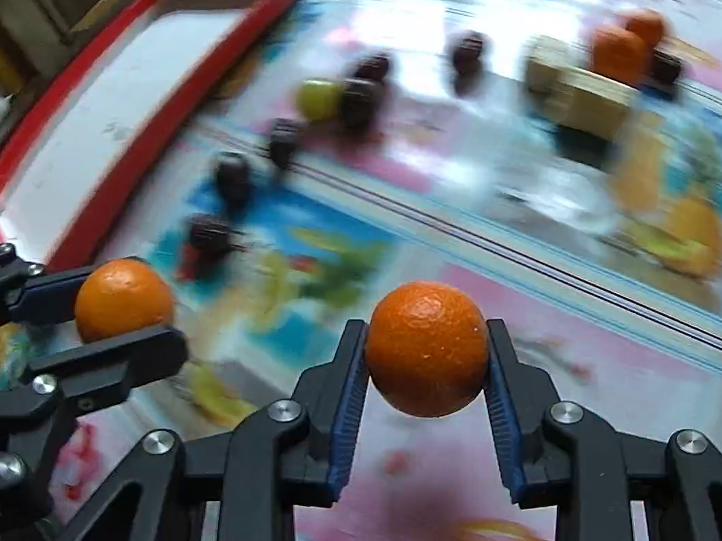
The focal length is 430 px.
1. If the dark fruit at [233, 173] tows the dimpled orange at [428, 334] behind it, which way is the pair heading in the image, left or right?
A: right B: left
B: left
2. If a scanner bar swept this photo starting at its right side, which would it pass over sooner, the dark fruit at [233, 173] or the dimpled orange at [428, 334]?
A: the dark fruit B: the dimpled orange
B: the dimpled orange
